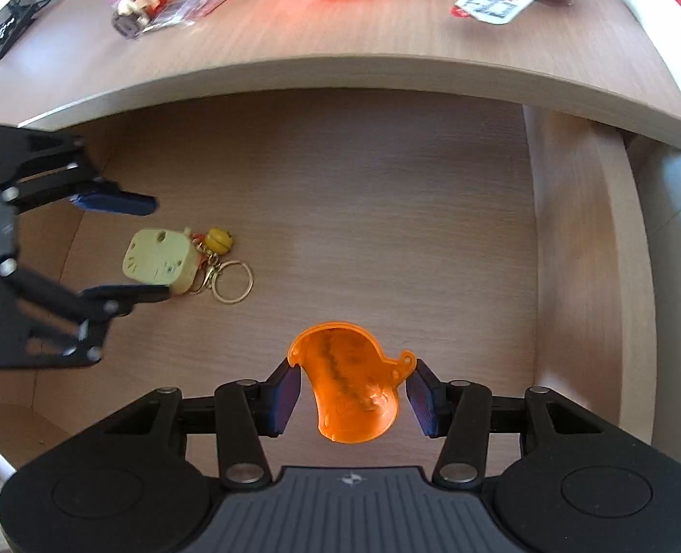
<question>Guess how far the spot at pixel column 262, row 122 is from the lens. Answer in cm. Roughly is fine.</question>
<answer>27 cm.</answer>
<question>Guess how far the spot at pixel column 337, row 43 is from the lens. Answer in cm. Roughly is fine.</question>
<answer>12 cm.</answer>
<question>Guess how far the spot at pixel column 187, row 72 is from the lens. Answer in cm. Roughly is fine.</question>
<answer>13 cm.</answer>
<question>Guess how far the spot at pixel column 385, row 165 is from the lens. Answer in cm. Roughly is fine.</question>
<answer>24 cm.</answer>
<question>Guess how far the spot at pixel column 479, row 130 is from the lens. Answer in cm. Roughly is fine.</question>
<answer>24 cm.</answer>
<question>Guess how far the spot at pixel column 264, row 125 is from the lens. Answer in cm. Roughly is fine.</question>
<answer>27 cm.</answer>
<question>Estimate depth: the spot at pixel column 467, row 240. Answer in cm. Roughly is fine.</question>
<answer>21 cm.</answer>
